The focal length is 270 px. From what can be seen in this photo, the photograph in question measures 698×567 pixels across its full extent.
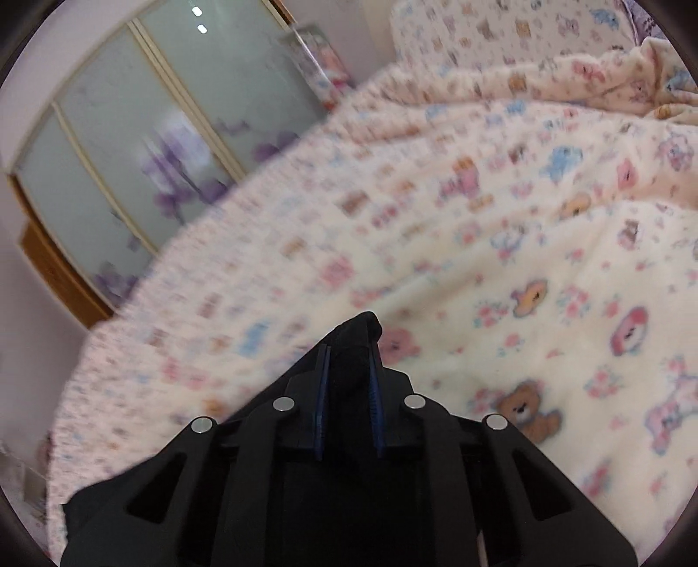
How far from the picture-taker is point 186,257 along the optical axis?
66.7 cm

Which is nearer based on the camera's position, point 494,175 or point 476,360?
point 476,360

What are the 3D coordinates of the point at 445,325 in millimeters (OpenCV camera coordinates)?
(50, 22, 133)

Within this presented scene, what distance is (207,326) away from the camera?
0.938 feet

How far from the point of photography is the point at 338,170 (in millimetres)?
413

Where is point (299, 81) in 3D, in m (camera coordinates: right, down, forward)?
(-0.337, -1.367, 1.423)

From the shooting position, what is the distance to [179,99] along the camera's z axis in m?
1.196

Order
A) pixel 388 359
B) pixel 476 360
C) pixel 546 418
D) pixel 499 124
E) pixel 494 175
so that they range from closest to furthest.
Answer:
pixel 546 418
pixel 476 360
pixel 388 359
pixel 494 175
pixel 499 124

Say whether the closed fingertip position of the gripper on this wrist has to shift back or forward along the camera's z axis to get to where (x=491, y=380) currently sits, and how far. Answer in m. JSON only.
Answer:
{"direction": "back", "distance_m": 0.028}

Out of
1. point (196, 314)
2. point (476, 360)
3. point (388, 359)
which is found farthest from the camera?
point (196, 314)

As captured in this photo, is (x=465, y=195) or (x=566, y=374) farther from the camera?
(x=465, y=195)

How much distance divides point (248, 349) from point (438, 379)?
0.154 metres

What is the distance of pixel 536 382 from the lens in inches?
3.42

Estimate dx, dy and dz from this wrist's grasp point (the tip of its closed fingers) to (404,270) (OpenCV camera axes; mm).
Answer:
(35, -45, 47)

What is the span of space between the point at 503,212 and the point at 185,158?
191.2 cm

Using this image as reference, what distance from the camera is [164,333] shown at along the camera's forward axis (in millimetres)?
355

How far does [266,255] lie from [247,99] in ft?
5.498

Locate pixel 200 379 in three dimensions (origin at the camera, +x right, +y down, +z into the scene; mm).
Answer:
(-137, 88, 210)

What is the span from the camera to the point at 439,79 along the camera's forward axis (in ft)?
1.196

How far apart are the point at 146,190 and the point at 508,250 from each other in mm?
2059

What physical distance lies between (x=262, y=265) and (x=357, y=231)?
134 mm

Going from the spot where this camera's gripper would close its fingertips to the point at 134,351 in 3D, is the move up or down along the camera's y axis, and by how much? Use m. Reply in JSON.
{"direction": "down", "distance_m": 0.115}

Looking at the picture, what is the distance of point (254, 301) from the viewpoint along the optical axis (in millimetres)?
257

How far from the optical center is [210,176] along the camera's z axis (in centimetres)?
154.7

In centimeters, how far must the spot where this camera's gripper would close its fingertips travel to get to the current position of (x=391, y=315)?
4.1

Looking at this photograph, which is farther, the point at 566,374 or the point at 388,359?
the point at 388,359

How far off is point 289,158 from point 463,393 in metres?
0.689
